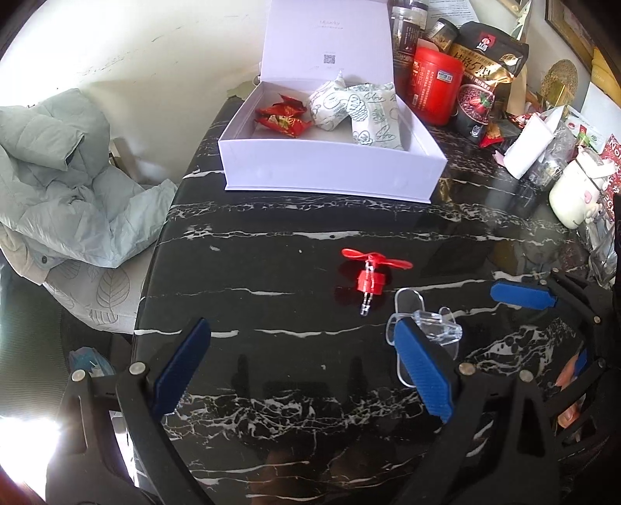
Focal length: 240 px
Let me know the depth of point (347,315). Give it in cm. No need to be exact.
17 cm
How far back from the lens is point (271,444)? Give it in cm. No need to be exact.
11 cm
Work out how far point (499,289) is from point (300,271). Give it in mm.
162 mm
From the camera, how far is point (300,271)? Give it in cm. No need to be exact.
19 cm
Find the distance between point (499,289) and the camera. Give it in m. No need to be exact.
0.14 m
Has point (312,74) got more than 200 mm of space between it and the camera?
yes
